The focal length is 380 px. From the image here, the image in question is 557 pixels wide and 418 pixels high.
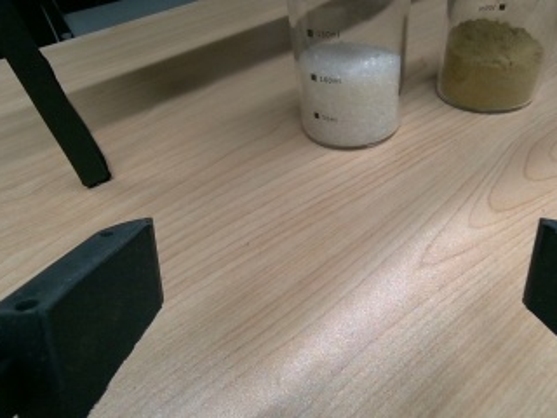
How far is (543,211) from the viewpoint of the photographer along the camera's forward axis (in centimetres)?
13.0

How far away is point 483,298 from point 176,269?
10.1 centimetres

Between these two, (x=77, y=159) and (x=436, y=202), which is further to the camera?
(x=77, y=159)

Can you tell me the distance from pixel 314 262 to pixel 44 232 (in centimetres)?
11.3

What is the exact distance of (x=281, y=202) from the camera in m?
0.15

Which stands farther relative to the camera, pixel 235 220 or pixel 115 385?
pixel 235 220

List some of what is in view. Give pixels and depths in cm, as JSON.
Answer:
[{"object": "white jar", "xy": [350, 86], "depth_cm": 15.1}]

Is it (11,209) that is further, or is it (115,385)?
(11,209)

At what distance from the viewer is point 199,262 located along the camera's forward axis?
137 millimetres

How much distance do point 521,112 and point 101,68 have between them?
0.27 m

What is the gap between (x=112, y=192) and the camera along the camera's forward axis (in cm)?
17.3

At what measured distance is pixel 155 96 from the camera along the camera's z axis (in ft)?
0.78

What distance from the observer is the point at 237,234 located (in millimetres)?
144

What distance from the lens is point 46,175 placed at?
190mm

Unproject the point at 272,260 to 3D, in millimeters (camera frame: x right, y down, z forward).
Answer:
(-2, 18, 133)

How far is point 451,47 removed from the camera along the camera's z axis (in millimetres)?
177

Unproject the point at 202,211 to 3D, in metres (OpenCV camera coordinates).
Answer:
(-0.031, 0.001, 0.156)

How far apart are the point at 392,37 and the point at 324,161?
57mm
